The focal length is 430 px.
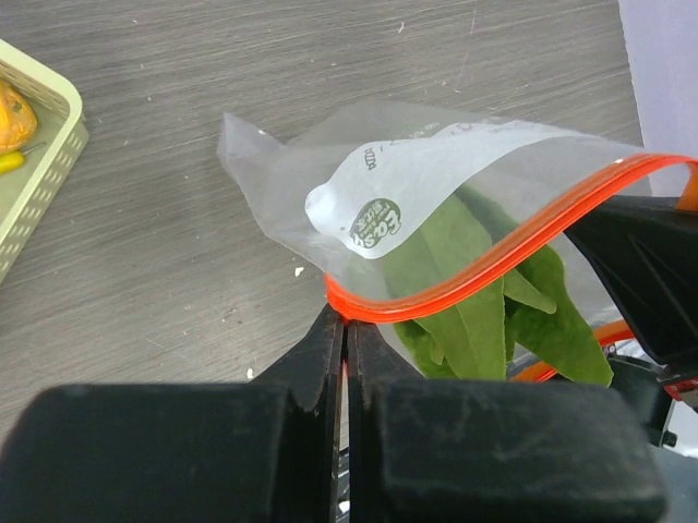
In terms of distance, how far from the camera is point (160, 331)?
372 mm

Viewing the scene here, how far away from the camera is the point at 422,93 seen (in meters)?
0.45

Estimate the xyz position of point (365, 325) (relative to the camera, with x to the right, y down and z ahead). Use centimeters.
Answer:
(0.5, 1.7, 12.0)

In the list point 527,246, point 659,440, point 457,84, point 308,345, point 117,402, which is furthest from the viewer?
point 457,84

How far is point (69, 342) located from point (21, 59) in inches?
8.32

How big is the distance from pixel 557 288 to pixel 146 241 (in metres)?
0.32

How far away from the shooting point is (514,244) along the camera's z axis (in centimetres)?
12.8

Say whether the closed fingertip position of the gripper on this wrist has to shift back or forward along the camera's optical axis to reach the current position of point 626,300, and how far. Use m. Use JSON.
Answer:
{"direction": "forward", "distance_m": 0.039}

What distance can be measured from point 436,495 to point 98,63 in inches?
16.46

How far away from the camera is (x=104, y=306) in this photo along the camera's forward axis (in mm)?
355

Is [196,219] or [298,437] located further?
[196,219]

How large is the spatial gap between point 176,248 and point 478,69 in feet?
1.23

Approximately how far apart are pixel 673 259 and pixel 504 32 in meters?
0.42

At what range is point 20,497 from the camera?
3.0 cm

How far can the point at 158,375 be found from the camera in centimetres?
37.4

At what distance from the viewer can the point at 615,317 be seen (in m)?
0.51

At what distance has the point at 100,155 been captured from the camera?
0.35 meters

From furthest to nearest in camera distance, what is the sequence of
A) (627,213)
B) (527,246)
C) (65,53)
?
1. (65,53)
2. (627,213)
3. (527,246)

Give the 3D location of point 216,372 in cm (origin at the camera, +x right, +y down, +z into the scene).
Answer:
(-12.2, 10.0, 39.1)

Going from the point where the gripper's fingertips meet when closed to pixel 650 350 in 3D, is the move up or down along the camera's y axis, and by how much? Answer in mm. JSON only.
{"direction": "down", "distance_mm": 20}

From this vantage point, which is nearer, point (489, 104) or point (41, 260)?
point (41, 260)

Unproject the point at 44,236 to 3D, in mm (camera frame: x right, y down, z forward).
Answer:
(-243, -21, 337)

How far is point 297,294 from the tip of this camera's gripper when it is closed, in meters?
0.27

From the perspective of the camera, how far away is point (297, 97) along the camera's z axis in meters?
0.40

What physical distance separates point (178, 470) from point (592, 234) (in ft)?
0.67

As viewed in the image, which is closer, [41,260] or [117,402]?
[117,402]

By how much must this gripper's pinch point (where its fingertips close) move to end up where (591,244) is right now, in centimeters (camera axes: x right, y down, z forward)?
(11.3, -2.6, 4.5)
